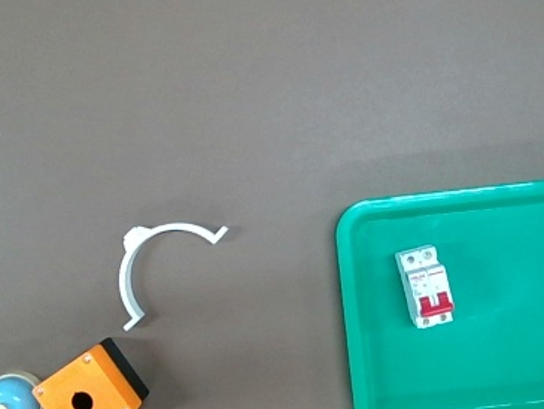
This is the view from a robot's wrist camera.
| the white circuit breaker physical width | 4 centimeters |
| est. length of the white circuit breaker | 8 centimeters |
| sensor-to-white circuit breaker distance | 55 centimeters |
